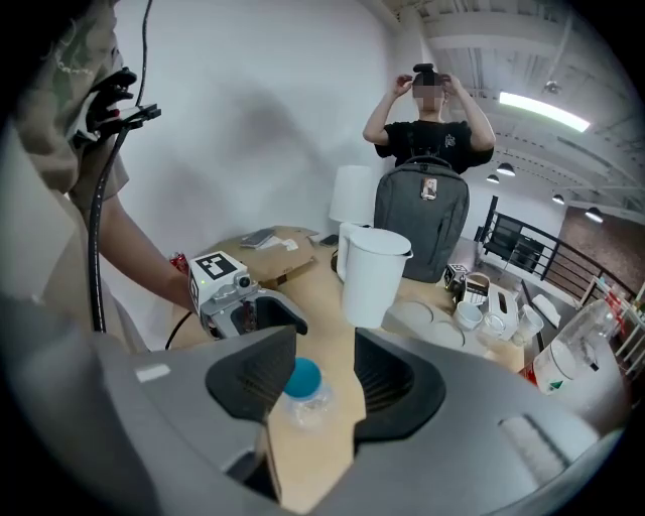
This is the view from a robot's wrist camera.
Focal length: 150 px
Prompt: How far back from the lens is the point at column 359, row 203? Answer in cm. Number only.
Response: 45.6

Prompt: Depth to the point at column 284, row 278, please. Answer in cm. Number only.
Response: 52.7

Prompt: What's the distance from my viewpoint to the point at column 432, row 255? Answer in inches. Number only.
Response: 17.7

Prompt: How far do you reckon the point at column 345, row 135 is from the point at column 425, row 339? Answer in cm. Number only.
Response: 96.0

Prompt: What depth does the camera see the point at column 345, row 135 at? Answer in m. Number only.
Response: 0.714

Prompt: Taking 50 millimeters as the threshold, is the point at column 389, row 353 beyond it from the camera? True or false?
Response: True

